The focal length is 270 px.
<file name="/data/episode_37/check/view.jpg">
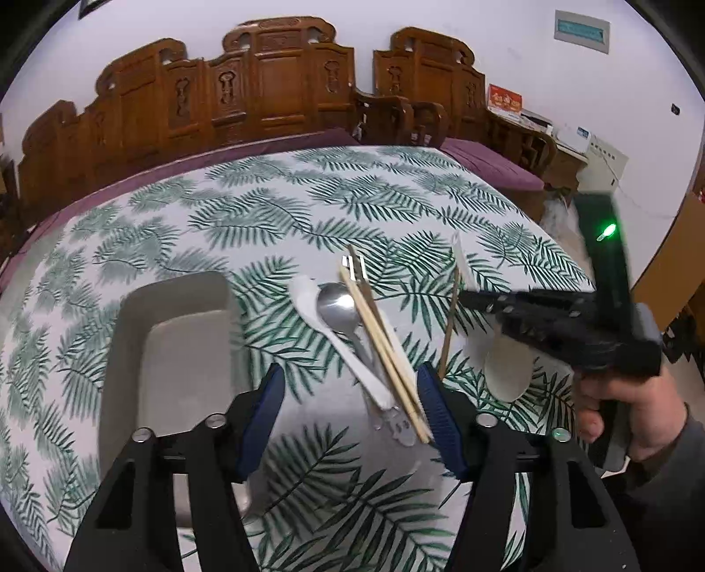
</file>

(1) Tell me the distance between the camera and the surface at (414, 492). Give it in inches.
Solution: 6.3
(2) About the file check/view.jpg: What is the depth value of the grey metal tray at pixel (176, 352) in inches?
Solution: 8.6
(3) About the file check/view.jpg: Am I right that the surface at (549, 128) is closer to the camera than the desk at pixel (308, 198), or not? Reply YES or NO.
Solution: NO
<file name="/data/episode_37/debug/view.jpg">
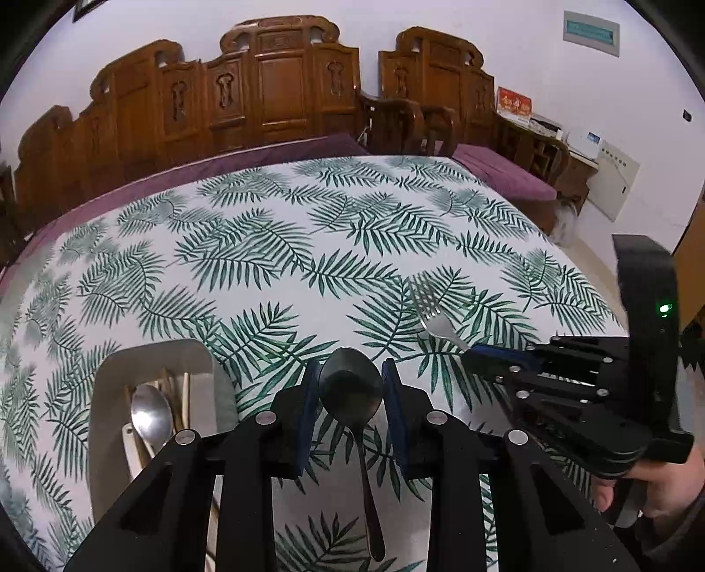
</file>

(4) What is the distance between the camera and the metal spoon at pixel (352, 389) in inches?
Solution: 4.4
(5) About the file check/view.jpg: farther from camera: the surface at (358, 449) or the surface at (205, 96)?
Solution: surface at (205, 96)
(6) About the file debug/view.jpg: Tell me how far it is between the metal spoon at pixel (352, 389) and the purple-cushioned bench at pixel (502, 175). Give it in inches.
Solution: 41.7
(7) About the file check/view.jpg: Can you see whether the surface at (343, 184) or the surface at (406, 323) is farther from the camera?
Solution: surface at (343, 184)
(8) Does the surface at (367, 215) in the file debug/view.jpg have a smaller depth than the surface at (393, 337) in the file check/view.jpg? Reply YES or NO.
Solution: NO
